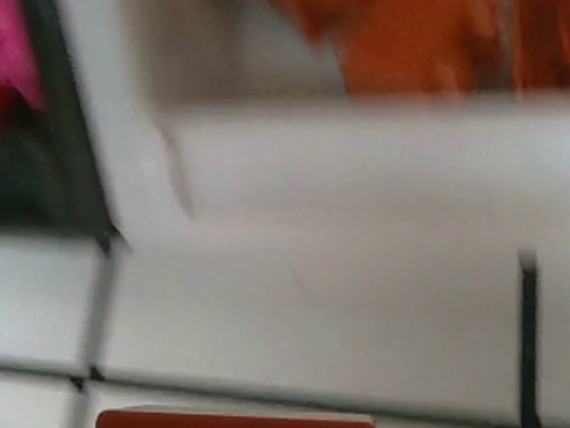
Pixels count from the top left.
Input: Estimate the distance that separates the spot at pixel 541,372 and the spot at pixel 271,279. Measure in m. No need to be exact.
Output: 0.06 metres
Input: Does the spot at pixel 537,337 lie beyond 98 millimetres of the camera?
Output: Yes
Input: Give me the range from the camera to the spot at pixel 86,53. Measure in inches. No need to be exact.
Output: 5 inches
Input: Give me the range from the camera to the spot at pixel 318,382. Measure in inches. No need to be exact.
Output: 7 inches
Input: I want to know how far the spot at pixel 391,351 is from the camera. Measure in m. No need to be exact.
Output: 0.17 metres
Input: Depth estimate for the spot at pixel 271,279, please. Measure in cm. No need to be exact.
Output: 18 centimetres
